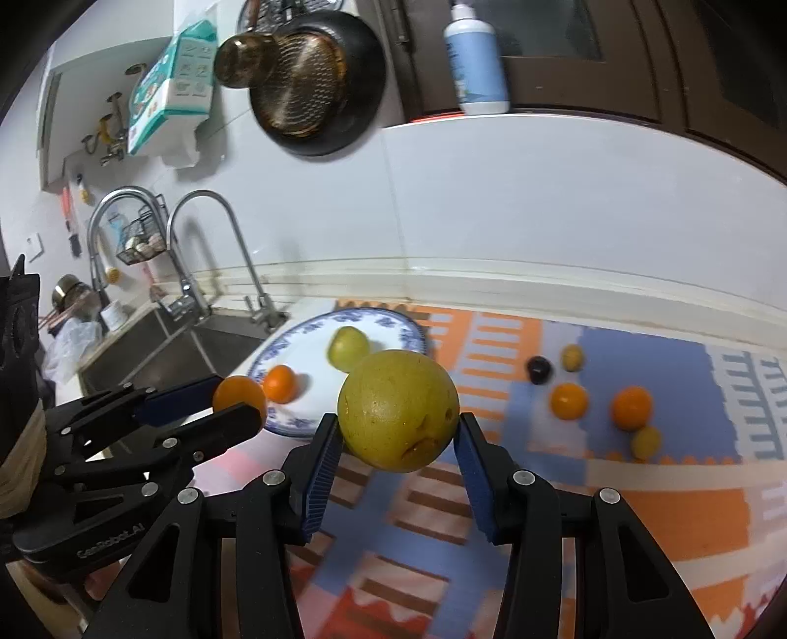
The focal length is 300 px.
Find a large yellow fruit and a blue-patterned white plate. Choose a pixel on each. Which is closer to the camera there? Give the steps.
Large yellow fruit: at (397, 400), depth ≈ 10.3 cm
Blue-patterned white plate: at (301, 347), depth ≈ 38.5 cm
Comparison: 10.3 < 38.5
Closer to the camera: large yellow fruit
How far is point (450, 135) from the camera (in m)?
0.293
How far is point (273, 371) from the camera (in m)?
0.301
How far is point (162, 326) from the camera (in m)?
0.642
